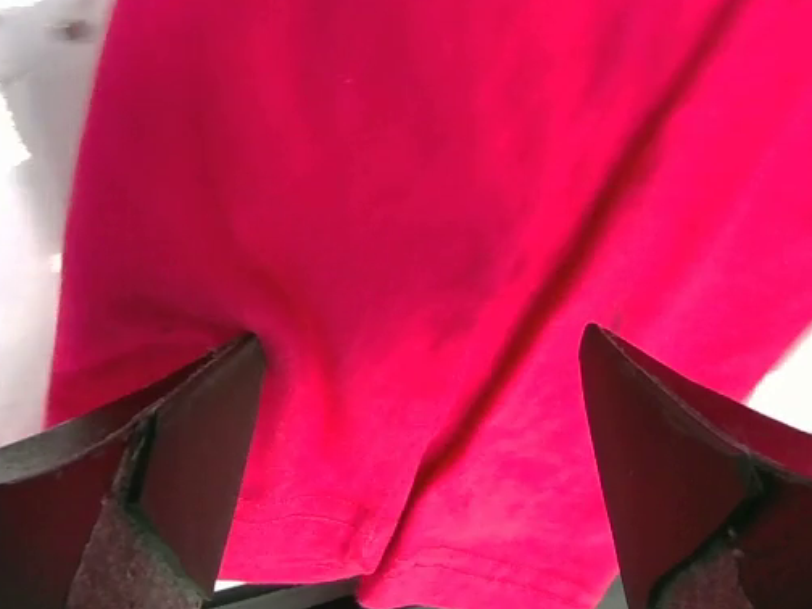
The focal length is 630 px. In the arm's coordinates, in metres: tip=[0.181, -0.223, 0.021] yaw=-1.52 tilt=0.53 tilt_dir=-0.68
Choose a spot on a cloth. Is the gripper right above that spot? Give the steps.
Cloth: at (416, 129)
Where the gripper would land: (405, 331)
Gap right in the image ≈ 0.002 m
Gap up in the image ≈ 0.049 m
Image right, in the arm's axes = (cos(yaw), sin(yaw)) = (cos(-1.52), sin(-1.52)) = (0.051, -0.999)
Image up, in the arm's axes = (-sin(yaw), cos(yaw)) = (0.999, 0.051)
Move = gap right × image right + gap up × image up = 0.002 × (0.051, -0.999) + 0.049 × (0.999, 0.051) = (0.049, 0.001) m
Target = tip + move = (0.181, -0.223) + (0.049, 0.001) = (0.230, -0.222) m
Distance to move = √(0.049² + 0.001²) = 0.049 m
Lined up (within 0.02 m)? 0.049 ≥ 0.02, so no
